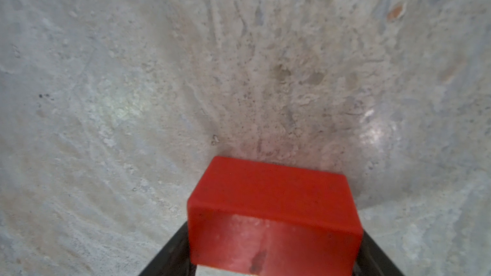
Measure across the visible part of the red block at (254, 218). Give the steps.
Physical size ≈ 6.0 cm
Endpoints: (187, 207), (362, 236)
Size in pixels = √((362 - 187)² + (236 - 207)²) = 177 px
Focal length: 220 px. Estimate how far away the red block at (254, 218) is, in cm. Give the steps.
Distance from the camera = focal length · physical size / size in pixels = 220 · 6.0 / 177 = 7.5 cm
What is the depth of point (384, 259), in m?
0.068
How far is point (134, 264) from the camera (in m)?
0.137
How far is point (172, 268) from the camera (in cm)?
6.9
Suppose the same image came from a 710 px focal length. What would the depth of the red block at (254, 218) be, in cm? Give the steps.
Distance from the camera = focal length · physical size / size in pixels = 710 · 6.0 / 177 = 24.1 cm
